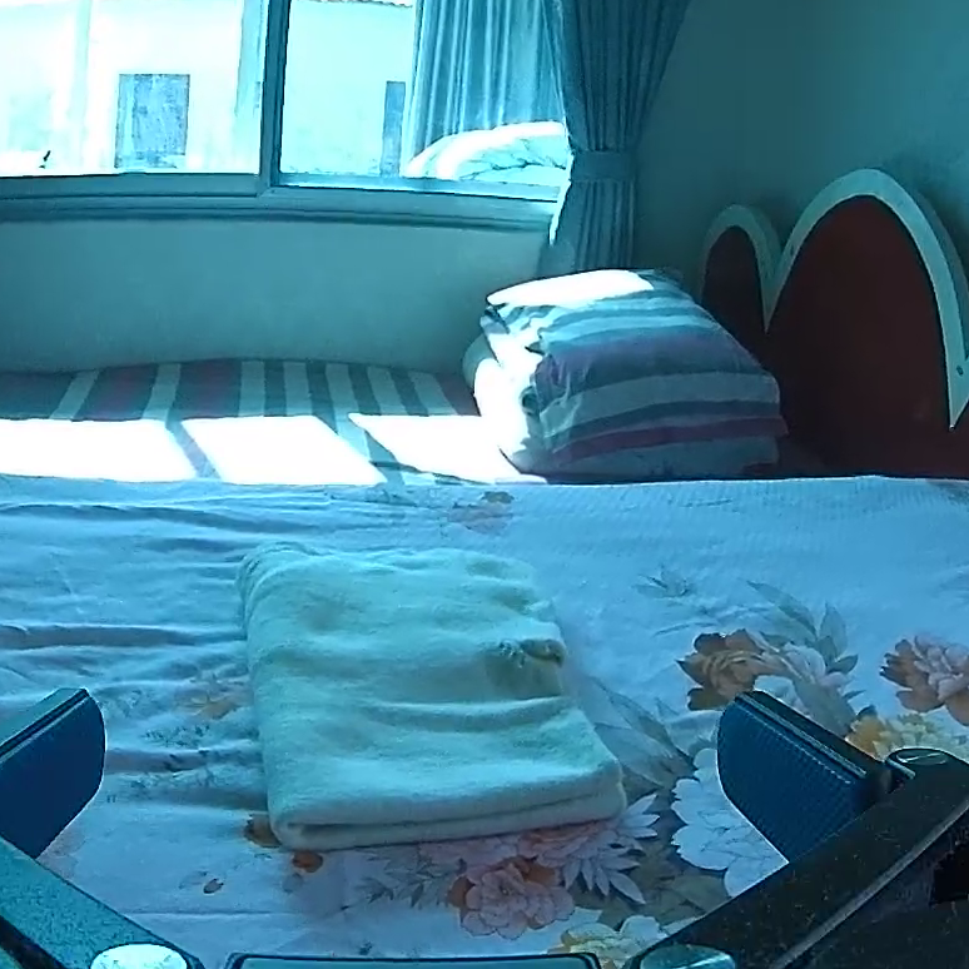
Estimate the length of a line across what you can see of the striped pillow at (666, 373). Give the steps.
Real span ≈ 49.0 cm
Edge pixels: (514, 378), (765, 370)
Apparent span = √((765 − 514)² + (378 − 370)²) = 251 px
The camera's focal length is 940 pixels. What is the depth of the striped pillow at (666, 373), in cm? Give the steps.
Depth = focal length × real span ÷ apparent span = 940 × 49.0 ÷ 251 = 183.5 cm
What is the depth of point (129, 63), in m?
2.134
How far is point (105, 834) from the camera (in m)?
0.428
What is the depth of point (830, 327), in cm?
177.5
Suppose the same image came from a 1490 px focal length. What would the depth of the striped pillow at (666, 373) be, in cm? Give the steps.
Depth = focal length × real span ÷ apparent span = 1490 × 49.0 ÷ 251 = 290.9 cm
